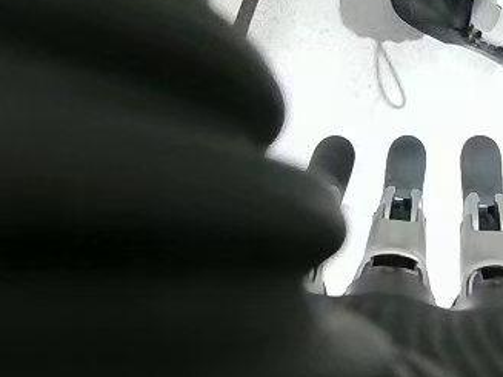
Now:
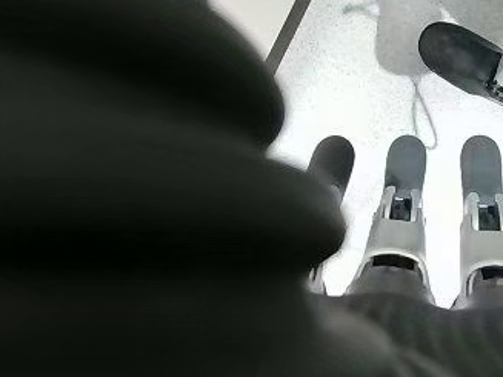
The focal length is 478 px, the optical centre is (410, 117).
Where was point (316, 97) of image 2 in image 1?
[290, 62]
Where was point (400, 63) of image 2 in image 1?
[374, 18]
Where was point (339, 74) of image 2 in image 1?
[310, 33]
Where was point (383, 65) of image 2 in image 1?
[357, 21]
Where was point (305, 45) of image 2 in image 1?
[272, 5]
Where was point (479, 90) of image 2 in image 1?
[455, 38]
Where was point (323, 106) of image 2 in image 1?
[298, 68]
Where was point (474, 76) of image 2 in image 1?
[449, 24]
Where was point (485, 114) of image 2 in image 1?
[462, 63]
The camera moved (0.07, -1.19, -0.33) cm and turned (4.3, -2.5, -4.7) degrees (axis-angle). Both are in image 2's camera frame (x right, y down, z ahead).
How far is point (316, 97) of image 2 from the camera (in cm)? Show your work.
Match in image 1: (290, 62)
Lens distortion: small
With the camera's turn undone = (290, 62) rotated by (-4.3, 2.5, 4.7) degrees = (316, 90)
Disparity in y = 90 - 97 = -7 px, too small to triangulate
Depth by eye: about 58.5 cm
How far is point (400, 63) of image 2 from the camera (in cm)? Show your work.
Match in image 1: (374, 18)
Lens distortion: small
With the camera's turn undone = (374, 18) rotated by (-4.3, 2.5, 4.7) degrees = (402, 53)
Disparity in y = 53 - 63 = -10 px
Pixels from centre = 53 - 117 = -64 px
Depth = (focal length * move down - pixels from centre * move ahead) / disparity = (478 * (-1.19) - (-64) * (-0.33)) / (-10) = (-568.82 - 21.12) / (-10) = -589.94 / (-10) = 59.0 cm
